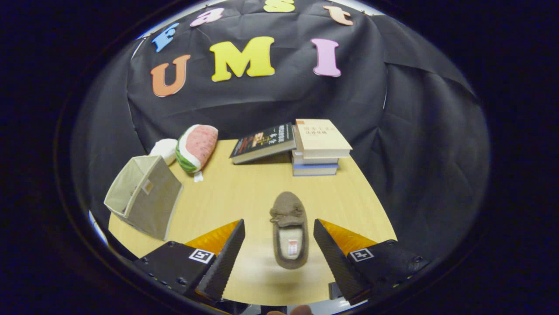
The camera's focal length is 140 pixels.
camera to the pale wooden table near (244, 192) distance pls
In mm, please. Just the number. 414
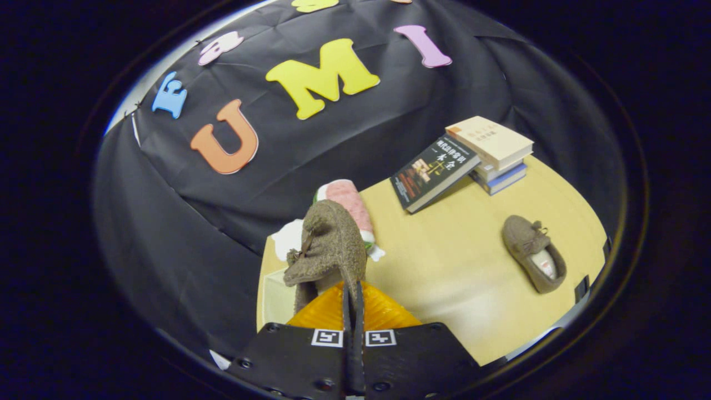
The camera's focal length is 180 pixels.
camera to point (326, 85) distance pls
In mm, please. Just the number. 519
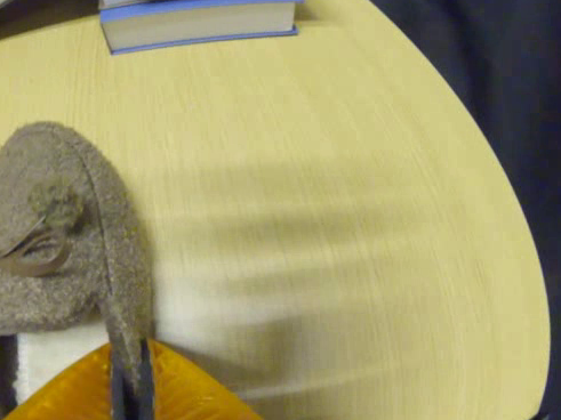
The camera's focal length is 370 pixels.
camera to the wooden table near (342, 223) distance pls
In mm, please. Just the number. 204
